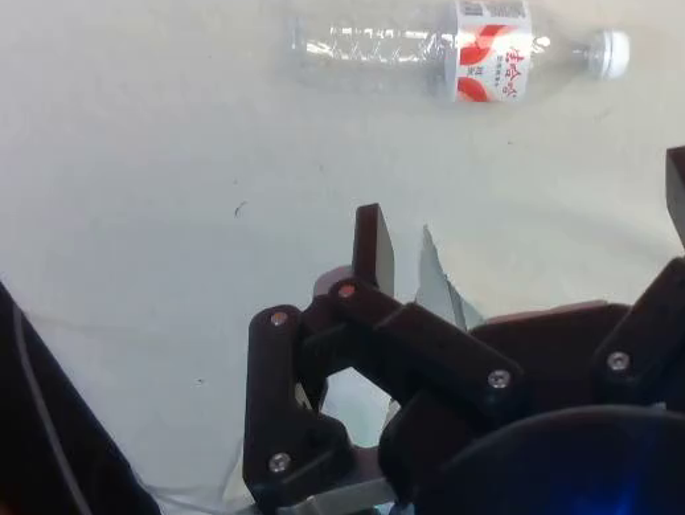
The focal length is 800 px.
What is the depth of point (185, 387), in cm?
79.8
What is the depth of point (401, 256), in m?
0.700
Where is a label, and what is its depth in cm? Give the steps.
Location: (495, 27)
Edges: (456, 49), (530, 51)
Span in the image = √((530 - 456)² + (51 - 49)²) = 74 px
True span ≈ 4.8 cm
Distance = focal length × true span / span in the image = 800 × 4.8 / 74 = 51.9 cm
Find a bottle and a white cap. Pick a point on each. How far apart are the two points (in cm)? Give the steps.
Bottle: at (380, 41), depth ≈ 57.2 cm
White cap: at (610, 44), depth ≈ 54.2 cm
Gap across the image ≈ 15.6 cm
Depth gap = 57.2 - 54.2 = 3.0 cm
Distance = √(gap across the image² + depth gap²) = √(15.6² + 3.0²) = 15.9 cm
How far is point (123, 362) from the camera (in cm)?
77.1
